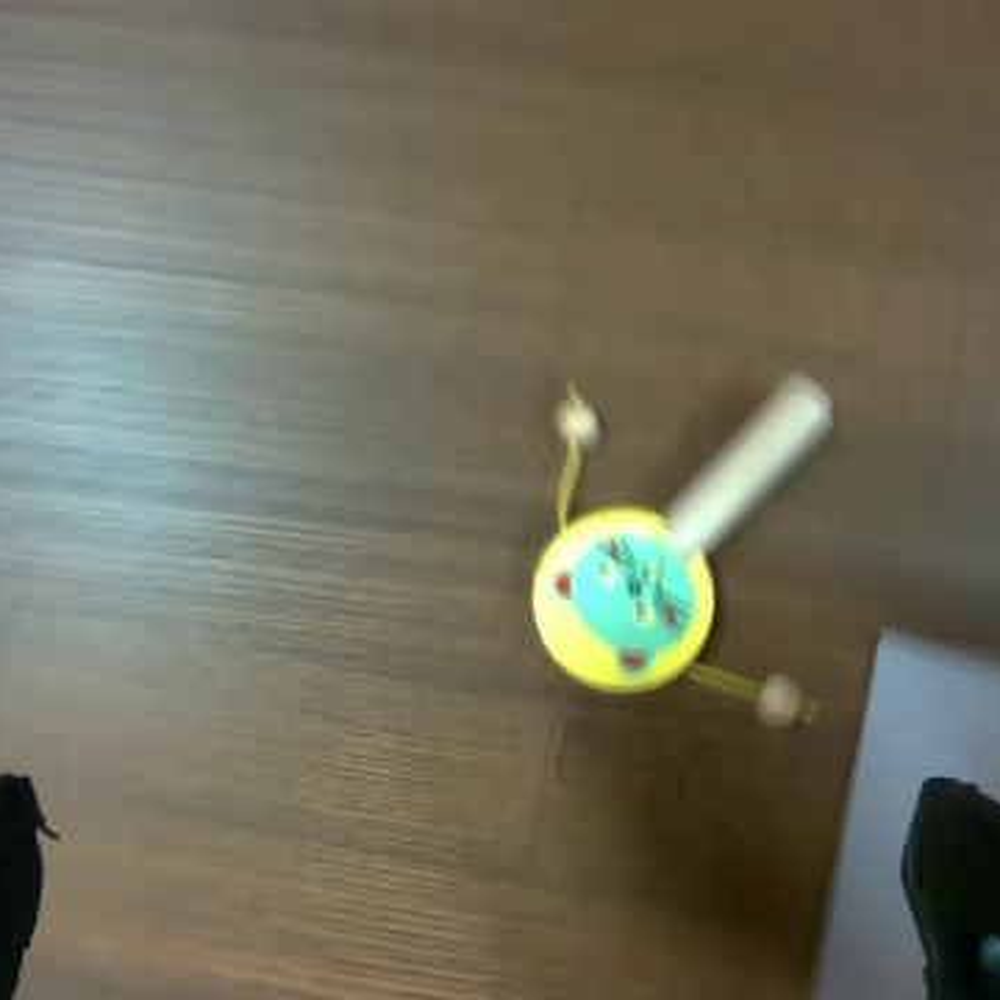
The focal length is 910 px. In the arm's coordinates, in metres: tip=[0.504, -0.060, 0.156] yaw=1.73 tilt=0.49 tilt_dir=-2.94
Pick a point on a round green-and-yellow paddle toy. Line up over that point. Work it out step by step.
Round green-and-yellow paddle toy: pixel (623, 579)
Where the gripper would land: (489, 637)
Gap right in the picture ≈ 0.038 m
Gap up in the picture ≈ 0.017 m
Picture right, in the arm's axes = (cos(yaw), sin(yaw)) = (cos(1.73), sin(1.73)) = (-0.159, 0.987)
Picture up, in the arm's axes = (-sin(yaw), cos(yaw)) = (-0.987, -0.159)
Move = gap right × picture right + gap up × picture up = 0.038 × (-0.159, 0.987) + 0.017 × (-0.987, -0.159) = (-0.023, 0.035) m
New position = tip + move = (0.504, -0.060) + (-0.023, 0.035) = (0.481, -0.025) m
Length of the move = √((-0.023)² + 0.035²) = 0.042 m
Lined up already (within 0.02 m)? 0.042 ≥ 0.02, so no
